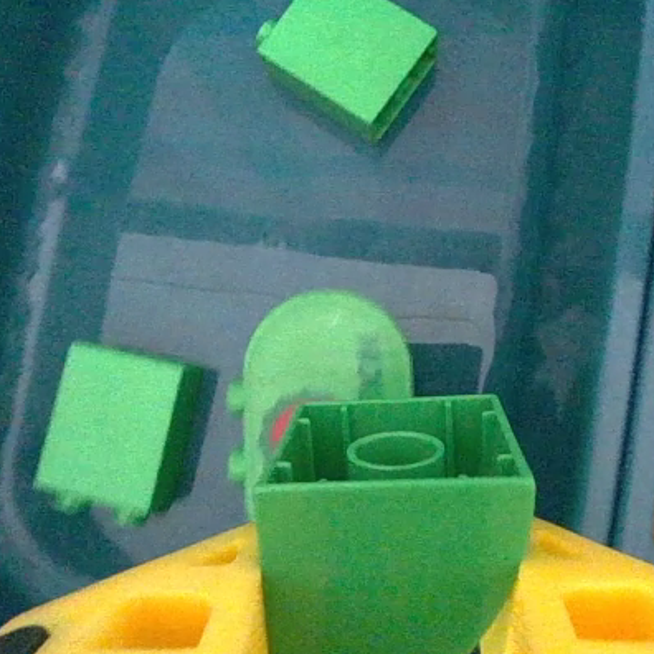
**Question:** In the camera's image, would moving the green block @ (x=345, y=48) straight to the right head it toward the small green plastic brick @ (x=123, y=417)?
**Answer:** no

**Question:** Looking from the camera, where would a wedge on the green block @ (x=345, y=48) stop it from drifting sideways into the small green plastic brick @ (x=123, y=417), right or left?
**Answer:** left

